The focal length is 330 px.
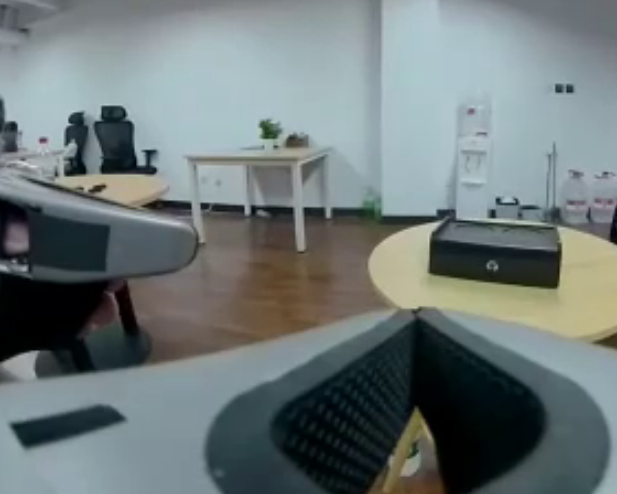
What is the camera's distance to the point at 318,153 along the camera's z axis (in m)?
2.930

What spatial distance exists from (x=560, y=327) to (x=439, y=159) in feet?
9.349

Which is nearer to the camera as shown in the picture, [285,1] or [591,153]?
[591,153]

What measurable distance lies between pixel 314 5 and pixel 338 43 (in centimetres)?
48.1

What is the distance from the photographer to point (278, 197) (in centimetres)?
364.3

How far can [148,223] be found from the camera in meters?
0.152

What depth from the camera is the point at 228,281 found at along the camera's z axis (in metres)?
2.350

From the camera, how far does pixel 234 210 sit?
387.7cm

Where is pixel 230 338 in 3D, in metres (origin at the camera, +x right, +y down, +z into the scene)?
(-0.393, 0.457, 1.765)

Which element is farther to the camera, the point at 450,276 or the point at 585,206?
the point at 585,206

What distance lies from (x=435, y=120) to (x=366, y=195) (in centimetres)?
104.4

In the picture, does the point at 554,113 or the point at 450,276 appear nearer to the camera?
the point at 450,276

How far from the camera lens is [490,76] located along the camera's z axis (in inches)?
98.10

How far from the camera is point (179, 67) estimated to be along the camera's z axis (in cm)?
351.8

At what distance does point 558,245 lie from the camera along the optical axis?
18.49 inches

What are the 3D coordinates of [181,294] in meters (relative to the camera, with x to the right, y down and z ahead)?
(-0.789, 0.309, 2.196)

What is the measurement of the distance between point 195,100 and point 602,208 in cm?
452.1

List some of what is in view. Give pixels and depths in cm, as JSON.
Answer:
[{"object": "round knob", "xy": [492, 265], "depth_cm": 53.9}]
